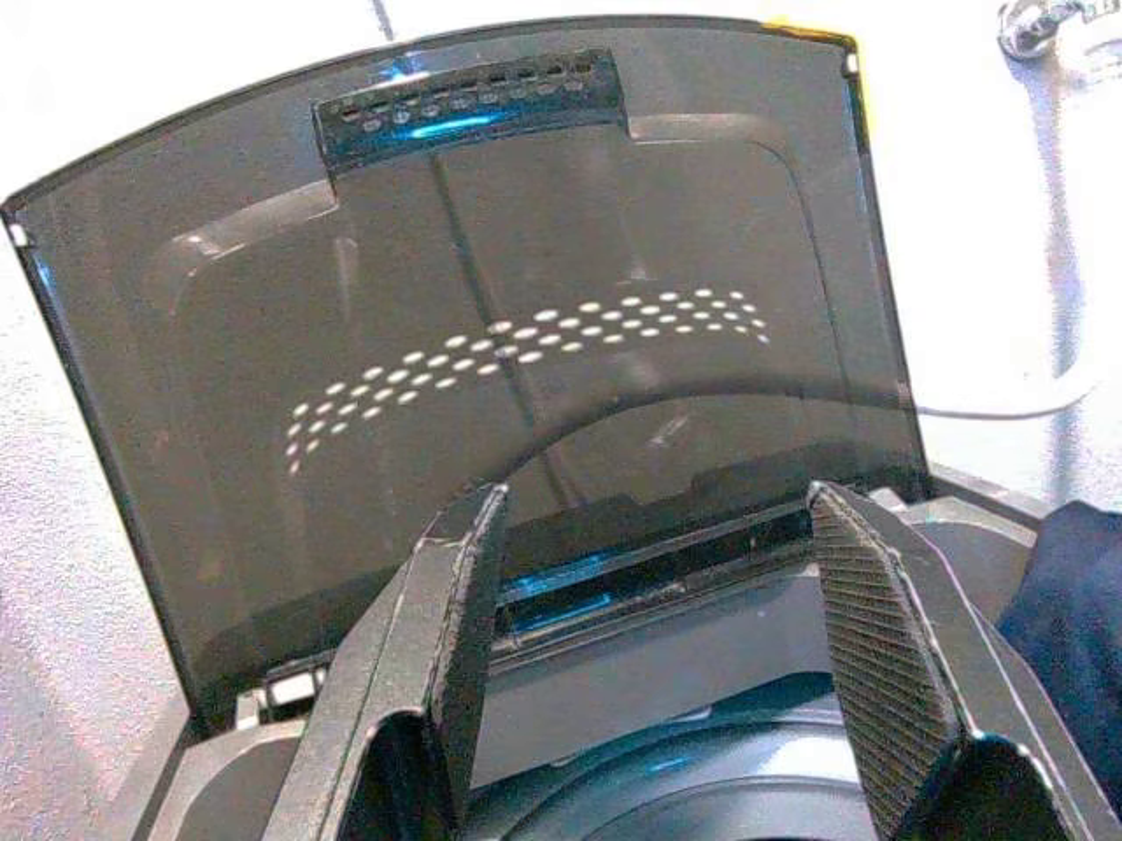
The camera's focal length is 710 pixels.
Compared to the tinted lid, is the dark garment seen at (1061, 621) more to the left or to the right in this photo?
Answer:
right
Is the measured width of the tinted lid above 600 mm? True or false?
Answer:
false
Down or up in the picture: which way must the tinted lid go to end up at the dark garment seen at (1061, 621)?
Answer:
down
